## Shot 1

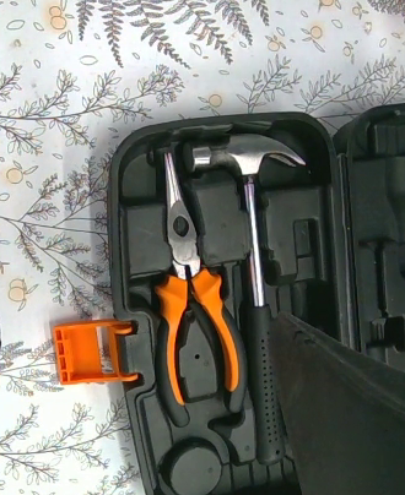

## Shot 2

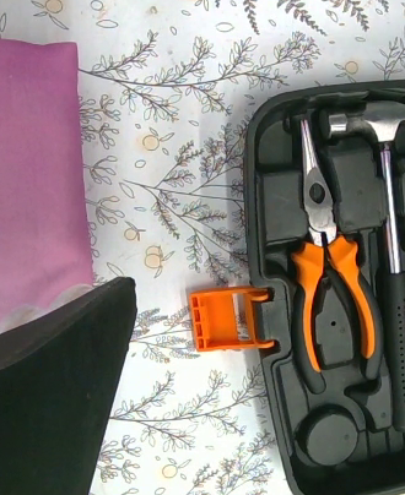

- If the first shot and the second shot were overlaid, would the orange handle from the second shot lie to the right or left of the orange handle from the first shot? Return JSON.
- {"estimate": "right"}
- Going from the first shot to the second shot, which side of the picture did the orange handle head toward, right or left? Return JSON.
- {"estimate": "right"}
